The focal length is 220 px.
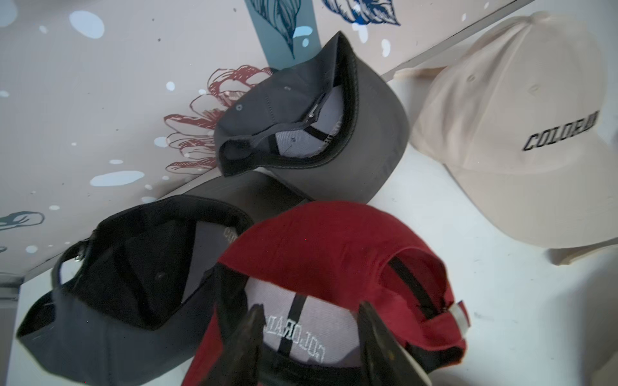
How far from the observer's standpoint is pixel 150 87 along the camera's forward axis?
0.888 feet

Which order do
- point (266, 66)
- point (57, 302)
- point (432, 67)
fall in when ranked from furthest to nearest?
point (432, 67), point (266, 66), point (57, 302)

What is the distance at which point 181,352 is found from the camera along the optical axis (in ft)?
0.52

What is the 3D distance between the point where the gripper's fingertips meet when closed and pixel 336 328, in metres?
0.18

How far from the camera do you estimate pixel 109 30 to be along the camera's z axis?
0.22 m

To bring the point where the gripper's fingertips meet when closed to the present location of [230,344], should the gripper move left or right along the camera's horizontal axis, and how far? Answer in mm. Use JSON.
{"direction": "left", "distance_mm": 25}

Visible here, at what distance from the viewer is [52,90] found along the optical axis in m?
0.23

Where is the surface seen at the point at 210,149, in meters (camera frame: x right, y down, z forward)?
(-0.165, -0.063, 0.370)

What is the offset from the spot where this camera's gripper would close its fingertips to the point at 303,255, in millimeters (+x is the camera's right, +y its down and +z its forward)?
(-3, -12, 37)

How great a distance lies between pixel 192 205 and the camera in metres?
0.29

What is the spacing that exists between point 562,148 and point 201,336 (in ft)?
1.26

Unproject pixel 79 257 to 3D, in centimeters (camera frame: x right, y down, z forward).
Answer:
(-22.2, 6.2, 21.1)

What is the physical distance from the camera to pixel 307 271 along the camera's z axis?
0.12 meters

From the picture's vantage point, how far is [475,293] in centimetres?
23.1

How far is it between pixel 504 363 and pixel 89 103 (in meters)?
0.51

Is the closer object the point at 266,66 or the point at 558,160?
the point at 558,160

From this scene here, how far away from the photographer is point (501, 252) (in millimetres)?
241

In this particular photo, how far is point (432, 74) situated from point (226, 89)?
0.32 m

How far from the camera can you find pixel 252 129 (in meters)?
0.28

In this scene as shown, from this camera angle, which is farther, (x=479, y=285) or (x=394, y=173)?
(x=394, y=173)

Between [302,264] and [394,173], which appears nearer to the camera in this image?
[302,264]

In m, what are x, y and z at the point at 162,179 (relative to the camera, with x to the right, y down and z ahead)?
(-0.250, -0.016, 0.373)

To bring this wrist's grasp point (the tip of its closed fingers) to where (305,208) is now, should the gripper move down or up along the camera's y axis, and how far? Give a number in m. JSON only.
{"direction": "up", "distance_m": 0.036}

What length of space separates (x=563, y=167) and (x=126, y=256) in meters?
0.52

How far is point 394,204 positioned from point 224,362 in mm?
261

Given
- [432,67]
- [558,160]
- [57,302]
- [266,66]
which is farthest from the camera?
[432,67]

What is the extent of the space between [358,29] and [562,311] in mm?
407
